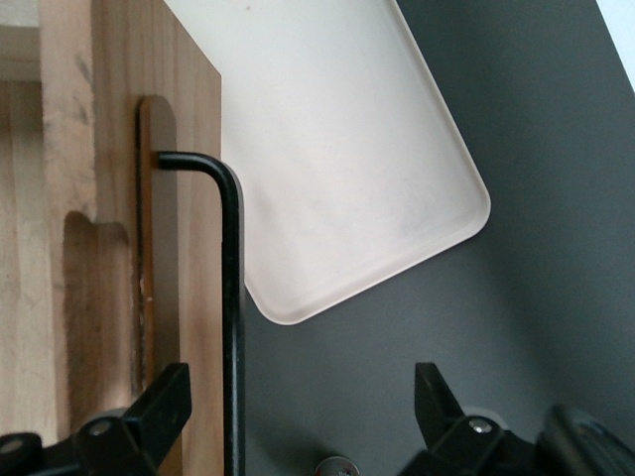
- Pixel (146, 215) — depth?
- 5.7 inches or so.
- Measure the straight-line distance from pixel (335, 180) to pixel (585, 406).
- It's about 14.8 inches.
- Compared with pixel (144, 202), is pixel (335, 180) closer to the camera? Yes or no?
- no
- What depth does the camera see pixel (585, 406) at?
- Around 16.7 inches.
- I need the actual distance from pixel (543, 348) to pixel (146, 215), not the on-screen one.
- Around 17.1 inches.
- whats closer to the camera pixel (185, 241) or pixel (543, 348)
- Pixel (185, 241), I think.
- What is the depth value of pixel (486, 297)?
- I'd say 16.3 inches.
